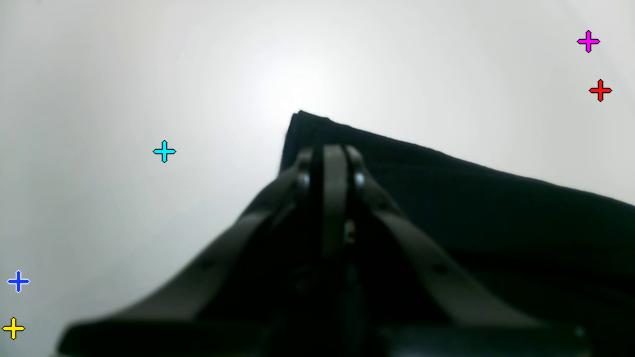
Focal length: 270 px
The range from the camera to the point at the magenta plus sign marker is 8.5 inches.
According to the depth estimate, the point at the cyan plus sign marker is 5.4 inches from the camera.
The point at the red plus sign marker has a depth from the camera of 8.2 inches.
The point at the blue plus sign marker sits 4.5 inches from the camera.
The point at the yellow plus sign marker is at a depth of 4.4 inches.
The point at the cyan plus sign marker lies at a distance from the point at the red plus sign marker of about 12.3 inches.
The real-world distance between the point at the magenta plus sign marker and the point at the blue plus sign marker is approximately 15.7 inches.
